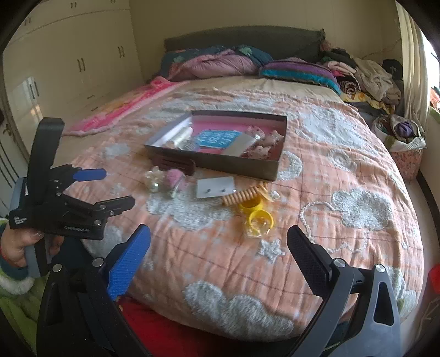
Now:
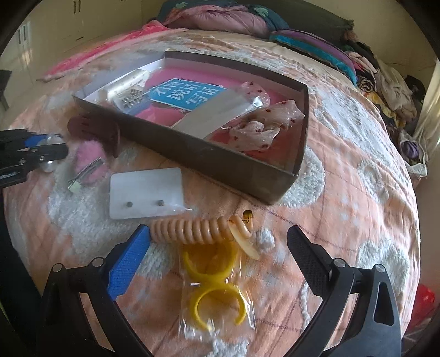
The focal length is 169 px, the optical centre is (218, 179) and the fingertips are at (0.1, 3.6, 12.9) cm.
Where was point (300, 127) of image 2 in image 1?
[281, 143]
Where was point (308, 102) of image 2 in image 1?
[286, 128]
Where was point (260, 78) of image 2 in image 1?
[258, 119]
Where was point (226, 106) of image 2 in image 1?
[243, 142]
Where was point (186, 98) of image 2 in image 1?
[218, 142]
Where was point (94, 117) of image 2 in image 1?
[172, 156]
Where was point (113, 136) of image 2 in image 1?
[188, 165]
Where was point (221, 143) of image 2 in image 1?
[246, 157]
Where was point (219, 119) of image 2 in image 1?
[241, 149]
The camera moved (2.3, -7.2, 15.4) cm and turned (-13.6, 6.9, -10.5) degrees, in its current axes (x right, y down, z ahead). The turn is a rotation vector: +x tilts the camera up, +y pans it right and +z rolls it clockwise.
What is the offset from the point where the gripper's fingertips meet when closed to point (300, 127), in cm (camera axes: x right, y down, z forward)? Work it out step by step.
In image 1: (281, 143)
Lens distortion: too large to triangulate
Depth ≈ 14.5 cm
Right of the camera ≈ 8.0 cm
Down from the camera ≈ -5.1 cm
Offset = (right, down, depth) - fingertips = (8.0, -5.1, 14.5) - (0.1, 3.6, 12.9) = (7.9, -8.7, 1.6) cm
Between the fingers? no
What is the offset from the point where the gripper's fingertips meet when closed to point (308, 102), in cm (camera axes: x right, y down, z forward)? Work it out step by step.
In image 1: (286, 128)
Lens distortion: too large to triangulate
Depth ≈ 18.0 cm
Right of the camera ≈ 11.6 cm
Down from the camera ≈ -10.0 cm
Offset = (right, down, depth) - fingertips = (11.6, -10.0, 18.0) - (0.1, 3.6, 12.9) = (11.5, -13.6, 5.1) cm
Between the fingers? no
